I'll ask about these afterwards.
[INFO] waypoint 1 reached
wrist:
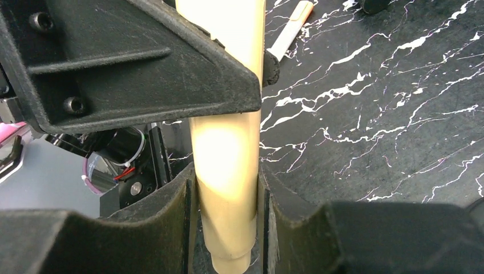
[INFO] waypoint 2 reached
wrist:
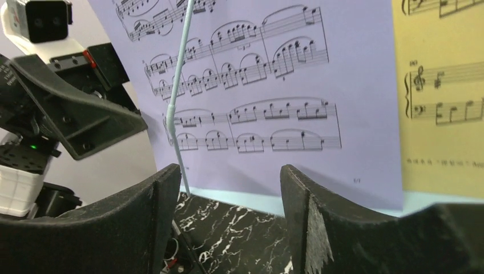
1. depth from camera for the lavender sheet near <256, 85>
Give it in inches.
I'd say 6.0 inches.
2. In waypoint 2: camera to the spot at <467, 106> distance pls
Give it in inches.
About 4.0 inches.
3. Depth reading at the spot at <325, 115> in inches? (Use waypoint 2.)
Roughly 5.3 inches from the viewpoint.
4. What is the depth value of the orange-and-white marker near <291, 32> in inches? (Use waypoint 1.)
14.4 inches.
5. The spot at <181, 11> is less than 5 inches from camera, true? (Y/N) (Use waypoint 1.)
Y
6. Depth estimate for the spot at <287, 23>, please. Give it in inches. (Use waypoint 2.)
Its depth is about 5.0 inches.
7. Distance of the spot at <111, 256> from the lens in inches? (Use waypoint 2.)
The camera is 2.7 inches from the spot at <111, 256>.
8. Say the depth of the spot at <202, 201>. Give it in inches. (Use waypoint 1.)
Around 4.9 inches.
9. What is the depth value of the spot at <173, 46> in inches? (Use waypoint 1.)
3.3 inches, roughly.
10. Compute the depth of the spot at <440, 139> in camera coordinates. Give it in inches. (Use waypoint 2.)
About 4.3 inches from the camera.
